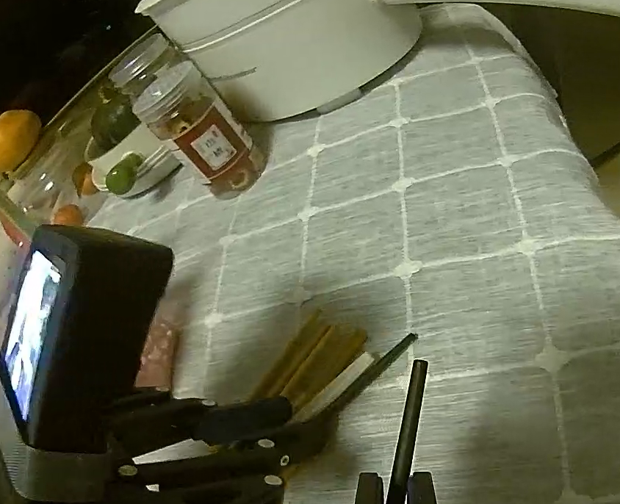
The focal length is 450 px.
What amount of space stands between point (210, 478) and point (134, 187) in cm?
39.2

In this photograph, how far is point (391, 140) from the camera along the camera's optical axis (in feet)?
1.09

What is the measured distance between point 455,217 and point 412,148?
7.9 cm

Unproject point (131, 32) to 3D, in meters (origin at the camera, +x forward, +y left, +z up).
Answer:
(0.535, 0.251, 0.311)

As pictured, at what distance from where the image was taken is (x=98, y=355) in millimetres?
105

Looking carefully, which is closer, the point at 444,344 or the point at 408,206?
the point at 444,344

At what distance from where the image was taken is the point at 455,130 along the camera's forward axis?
30.8cm

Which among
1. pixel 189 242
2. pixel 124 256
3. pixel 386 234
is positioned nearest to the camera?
pixel 124 256

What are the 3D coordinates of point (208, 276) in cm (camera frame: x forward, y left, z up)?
(34.8, 7.9, -1.6)

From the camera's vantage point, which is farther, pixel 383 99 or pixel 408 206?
pixel 383 99

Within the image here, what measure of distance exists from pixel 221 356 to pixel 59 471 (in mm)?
197

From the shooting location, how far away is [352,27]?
342mm

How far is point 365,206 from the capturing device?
30.4cm

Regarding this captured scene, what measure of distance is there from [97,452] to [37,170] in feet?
1.70

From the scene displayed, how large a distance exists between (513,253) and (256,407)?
0.16 meters

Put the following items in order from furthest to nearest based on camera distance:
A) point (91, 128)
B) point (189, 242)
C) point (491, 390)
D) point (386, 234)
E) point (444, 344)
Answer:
point (91, 128) > point (189, 242) > point (386, 234) > point (444, 344) > point (491, 390)

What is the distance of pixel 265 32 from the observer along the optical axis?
0.33 m

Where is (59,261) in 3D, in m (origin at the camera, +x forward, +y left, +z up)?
(0.110, 0.068, 0.002)

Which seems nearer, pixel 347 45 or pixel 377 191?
pixel 377 191

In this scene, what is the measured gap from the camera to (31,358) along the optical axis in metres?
0.10

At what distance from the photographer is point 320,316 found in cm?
26.9

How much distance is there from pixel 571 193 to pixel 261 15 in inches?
10.10

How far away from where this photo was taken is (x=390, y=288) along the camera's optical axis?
0.836 ft
